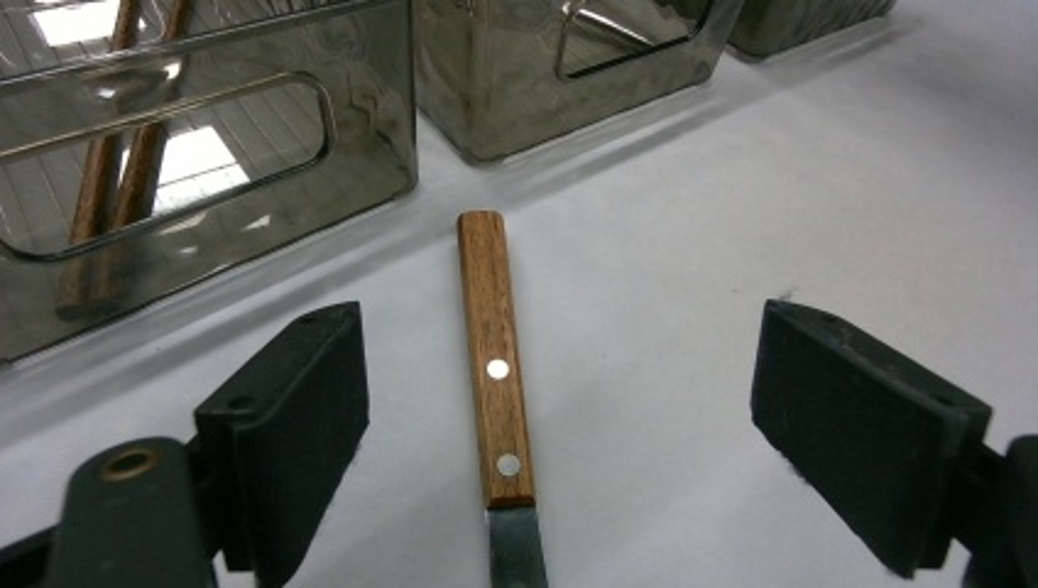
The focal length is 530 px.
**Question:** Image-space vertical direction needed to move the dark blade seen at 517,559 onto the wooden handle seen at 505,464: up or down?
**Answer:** up

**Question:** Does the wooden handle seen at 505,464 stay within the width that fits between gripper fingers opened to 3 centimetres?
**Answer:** yep

